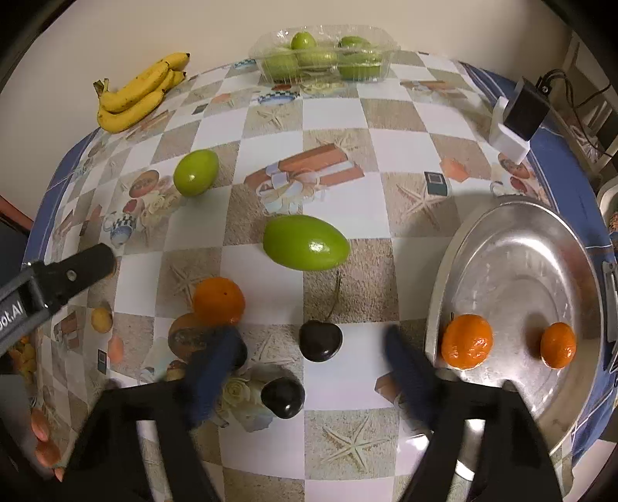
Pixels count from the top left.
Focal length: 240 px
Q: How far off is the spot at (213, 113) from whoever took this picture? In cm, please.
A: 25 cm
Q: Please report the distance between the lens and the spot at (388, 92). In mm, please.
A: 224 mm
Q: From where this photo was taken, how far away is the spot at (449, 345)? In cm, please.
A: 12 cm
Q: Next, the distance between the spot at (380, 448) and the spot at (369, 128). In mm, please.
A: 280 mm
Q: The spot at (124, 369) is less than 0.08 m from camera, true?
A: nope
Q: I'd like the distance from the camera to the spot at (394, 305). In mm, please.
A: 155 mm
